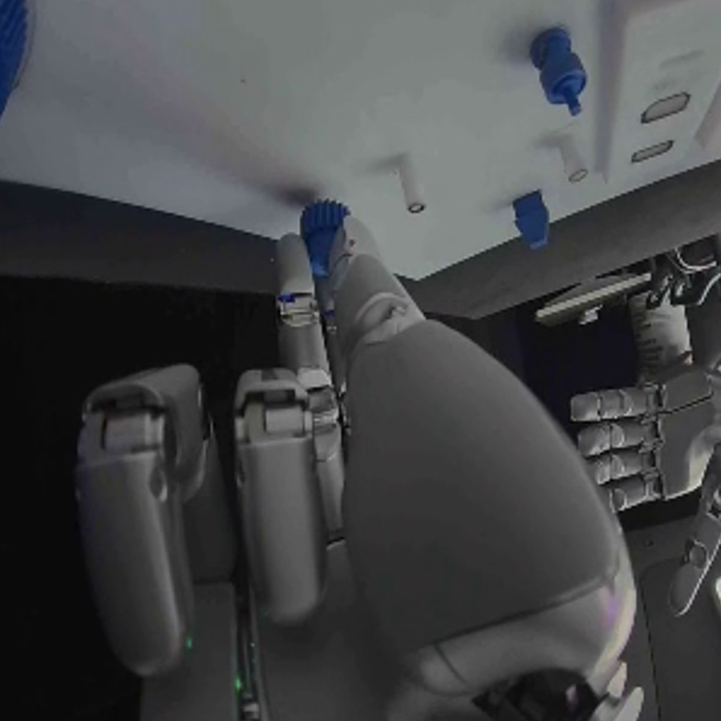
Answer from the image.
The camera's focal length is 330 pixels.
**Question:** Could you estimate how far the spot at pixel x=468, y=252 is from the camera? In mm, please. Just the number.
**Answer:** 249

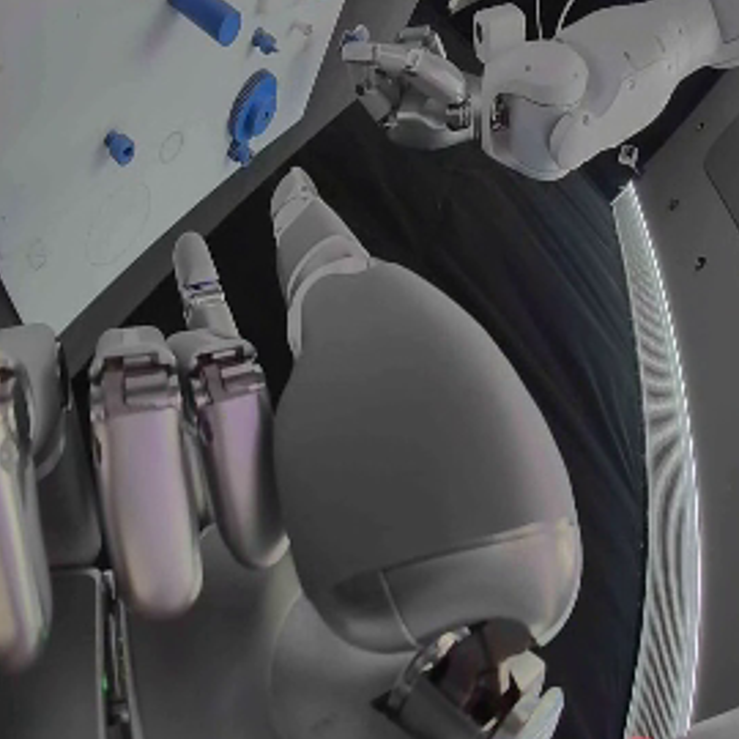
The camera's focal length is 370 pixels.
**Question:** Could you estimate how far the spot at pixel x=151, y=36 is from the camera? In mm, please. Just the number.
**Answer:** 129

